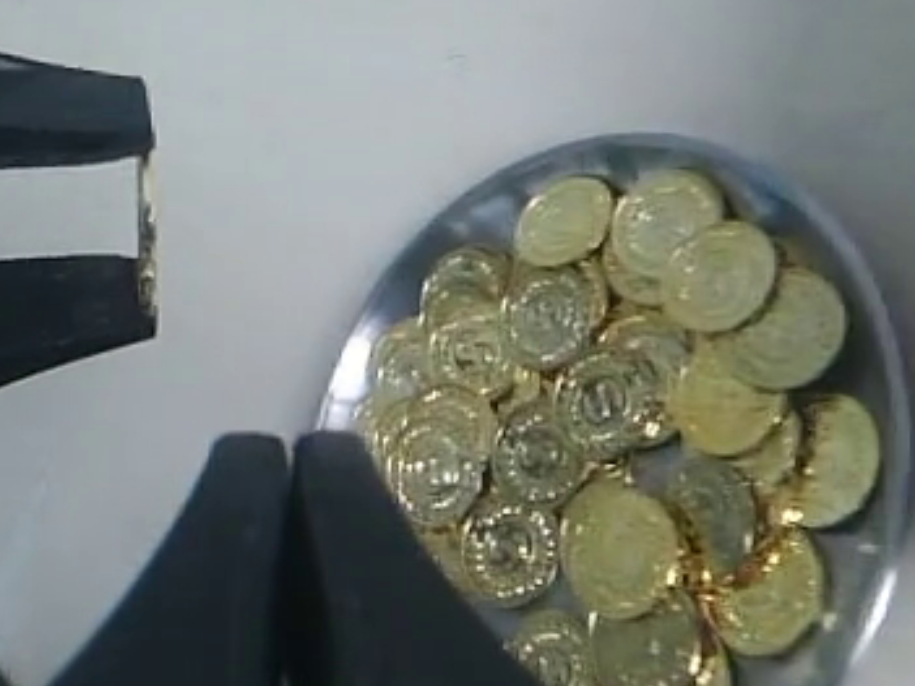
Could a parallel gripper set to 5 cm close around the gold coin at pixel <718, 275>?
Yes.
